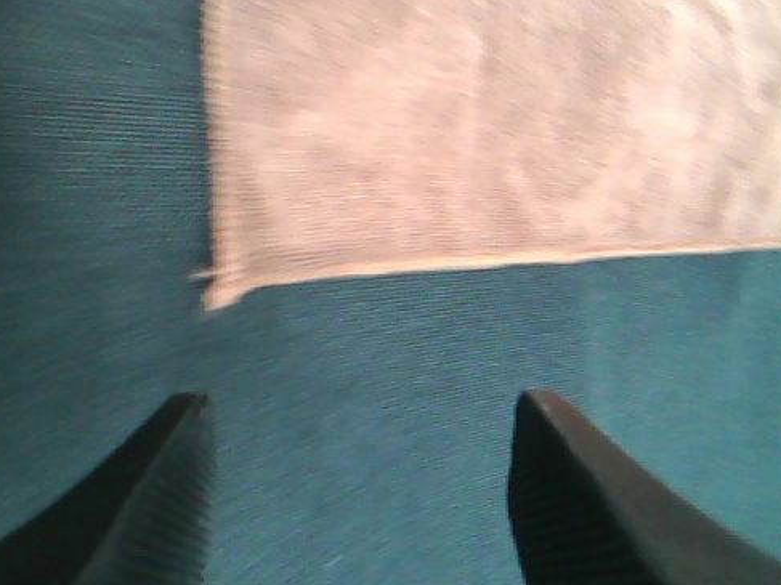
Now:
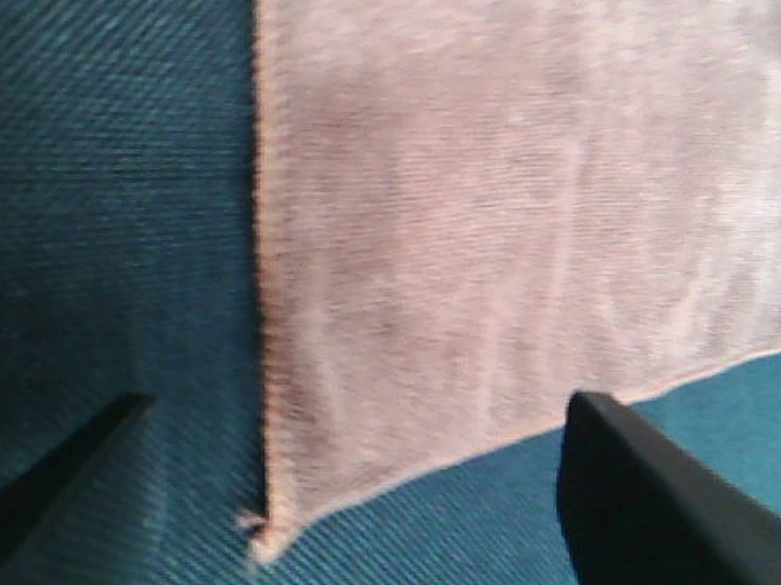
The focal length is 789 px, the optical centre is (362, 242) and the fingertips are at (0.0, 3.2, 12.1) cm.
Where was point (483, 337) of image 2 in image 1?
[401, 179]
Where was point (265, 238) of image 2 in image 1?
[211, 66]
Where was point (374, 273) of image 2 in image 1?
[304, 109]
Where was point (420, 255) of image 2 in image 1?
[343, 104]
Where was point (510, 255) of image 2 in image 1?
[424, 117]
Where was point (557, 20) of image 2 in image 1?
out of view
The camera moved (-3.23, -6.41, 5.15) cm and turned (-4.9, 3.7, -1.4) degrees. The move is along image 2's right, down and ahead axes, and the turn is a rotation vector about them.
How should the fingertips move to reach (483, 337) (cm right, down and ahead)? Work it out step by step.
In image 1: (401, 179)
Lens distortion: small
Without the rotation = (401, 179) rotated by (4.9, -3.7, 1.4) degrees = (353, 111)
Shift in y = 111 - 337 = -226 px
Pixels from centre = 111 - 242 = -131 px
Depth = (focal length × move down - pixels from centre × move ahead) / shift = (789 × (-6.41) - (-131) × 5.15) / (-226) = (-5057.49 - (-674.65)) / (-226) = -4382.84 / (-226) = 19.4 cm
Right of the camera = (x - centre x) × depth / focal length = (483 - 362) × 19.4 / 789 = 3.0 cm
Down from the camera = (y - centre y) × depth / focal length = (337 - 242) × 19.4 / 789 = 2.3 cm
Offset = (right, down, depth) - fingertips = (3.0, 2.3, 19.4) - (0.0, 3.2, 12.1) = (3.0, -0.9, 7.3) cm
Would the fingertips close on that exact spot? no
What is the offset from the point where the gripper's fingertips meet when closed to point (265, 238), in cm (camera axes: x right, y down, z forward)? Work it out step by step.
In image 1: (211, 66)
Lens distortion: small
Without the rotation = (211, 66) rotated by (4.9, -3.7, 1.4) degrees = (159, -14)
Shift in y = -14 - 238 = -252 px
Pixels from centre = -14 - 242 = -256 px
Depth = (focal length × move down - pixels from centre × move ahead) / shift = (789 × (-6.41) - (-256) × 5.15) / (-252) = (-5057.49 - (-1318.4)) / (-252) = -3739.09 / (-252) = 14.8 cm
Right of the camera = (x - centre x) × depth / focal length = (265 - 362) × 14.8 / 789 = -1.8 cm
Down from the camera = (y - centre y) × depth / focal length = (238 - 242) × 14.8 / 789 = -0.1 cm
Offset = (right, down, depth) - fingertips = (-1.8, -0.1, 14.8) - (0.0, 3.2, 12.1) = (-1.8, -3.3, 2.7) cm
Would the fingertips close on that exact spot? no
